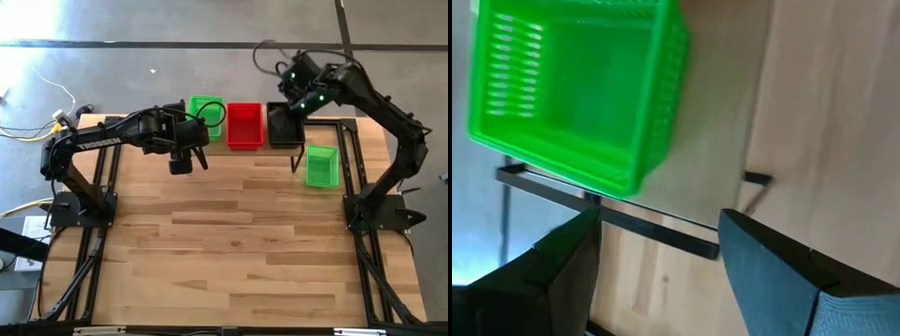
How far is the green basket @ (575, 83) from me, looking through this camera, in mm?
About 250 millimetres.

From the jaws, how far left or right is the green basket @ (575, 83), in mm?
59 millimetres to the left.

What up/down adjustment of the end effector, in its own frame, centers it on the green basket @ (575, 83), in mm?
33 millimetres up.

